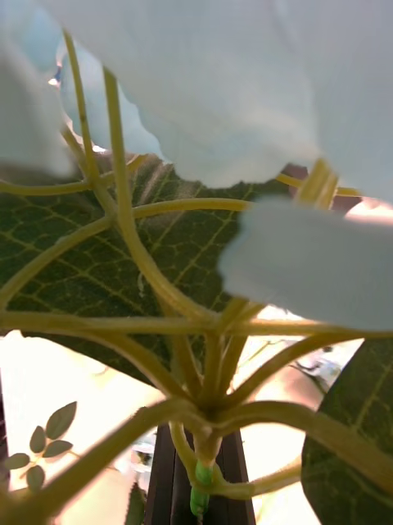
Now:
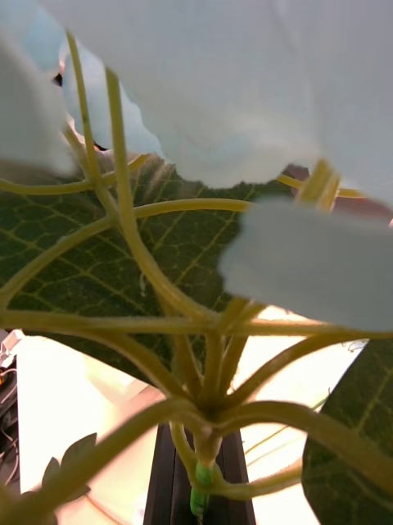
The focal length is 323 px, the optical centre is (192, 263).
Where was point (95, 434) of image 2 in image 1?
[76, 402]
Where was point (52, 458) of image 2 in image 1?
[37, 427]
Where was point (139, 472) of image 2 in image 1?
[115, 425]
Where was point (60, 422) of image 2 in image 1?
[43, 398]
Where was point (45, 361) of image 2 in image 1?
[26, 349]
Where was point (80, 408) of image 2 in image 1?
[61, 383]
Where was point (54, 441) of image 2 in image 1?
[38, 413]
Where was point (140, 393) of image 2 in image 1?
hidden
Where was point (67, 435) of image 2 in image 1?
[50, 407]
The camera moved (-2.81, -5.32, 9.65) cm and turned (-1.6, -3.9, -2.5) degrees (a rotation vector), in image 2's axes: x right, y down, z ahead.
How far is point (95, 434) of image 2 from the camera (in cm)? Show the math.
Same point in image 1: (76, 402)
Lens distortion: small
With the camera's turn undone = (76, 402) rotated by (1.6, 3.9, 2.5) degrees = (96, 384)
Shift in y = 384 − 434 = -50 px
Pixels from centre = 384 − 263 = 121 px
Depth = (focal length × move down − pixels from centre × move ahead) ÷ shift = (323 × (-5.32) − 121 × 9.65) ÷ (-50) = (-1718.36 − 1167.65) ÷ (-50) = -2886.01 ÷ (-50) = 57.7 cm
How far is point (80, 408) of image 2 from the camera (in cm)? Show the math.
Same point in image 1: (61, 383)
Lens distortion: small
With the camera's turn undone = (61, 383) rotated by (1.6, 3.9, 2.5) degrees = (82, 365)
Shift in y = 365 − 408 = -43 px
Pixels from centre = 365 − 263 = 102 px
Depth = (focal length × move down − pixels from centre × move ahead) ÷ shift = (323 × (-5.32) − 102 × 9.65) ÷ (-43) = (-1718.36 − 984.3) ÷ (-43) = -2702.66 ÷ (-43) = 62.9 cm
